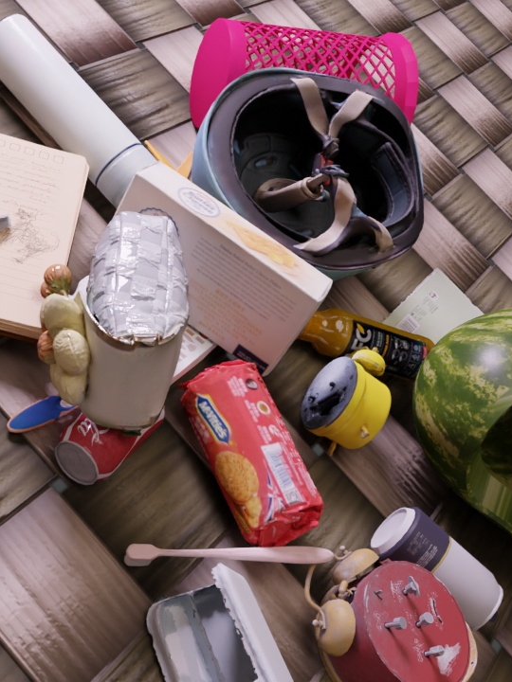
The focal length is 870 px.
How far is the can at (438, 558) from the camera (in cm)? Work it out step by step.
Opposite edges: (383, 520), (493, 616)
Actual size ≈ 13.6 cm
Apparent size = √((493 - 383)² + (616 - 520)²) = 146 px
Depth = focal length × actual size / apparent size = 870 × 13.6 / 146 = 81.0 cm
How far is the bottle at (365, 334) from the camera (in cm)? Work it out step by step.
Opposite edges: (306, 324), (423, 361)
Actual size ≈ 13.2 cm
Apparent size = √((423 - 306)² + (361 - 324)²) = 123 px
Depth = focal length × actual size / apparent size = 870 × 13.2 / 123 = 93.4 cm
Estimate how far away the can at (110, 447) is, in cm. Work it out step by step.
Opposite edges: (56, 461), (164, 414)
Actual size ≈ 9.9 cm
Apparent size = √((164 - 56)² + (461 - 414)²) = 118 px
Depth = focal length × actual size / apparent size = 870 × 9.9 / 118 = 73.0 cm
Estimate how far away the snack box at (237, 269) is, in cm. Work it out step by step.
Opposite edges: (118, 204), (301, 331)
Actual size ≈ 21.2 cm
Apparent size = √((301 - 118)² + (331 - 204)²) = 223 px
Depth = focal length × actual size / apparent size = 870 × 21.2 / 223 = 82.7 cm
